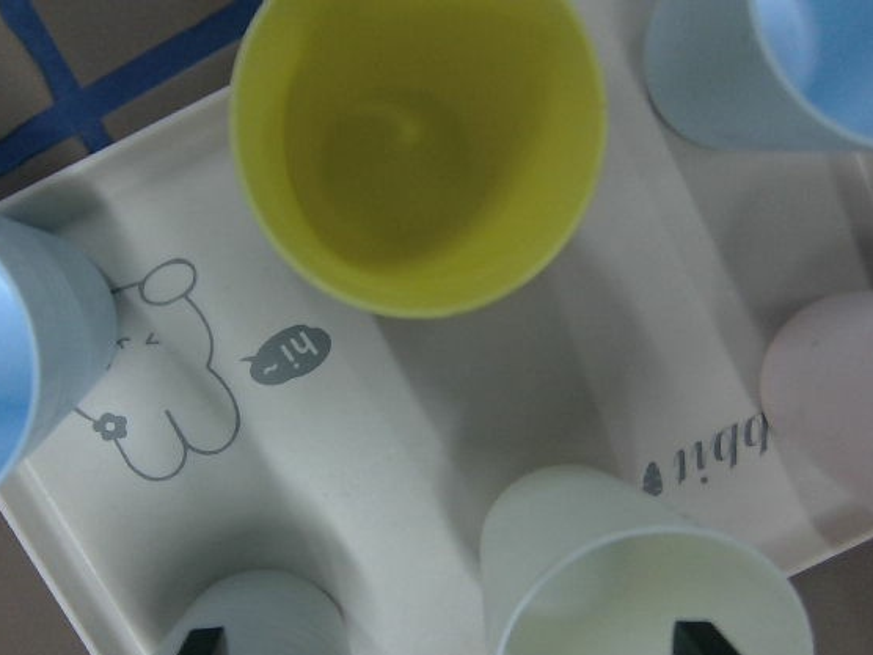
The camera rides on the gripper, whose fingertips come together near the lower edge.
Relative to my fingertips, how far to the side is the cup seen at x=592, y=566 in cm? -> 5.8 to the right
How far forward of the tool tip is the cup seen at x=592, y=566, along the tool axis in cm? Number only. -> 8.8
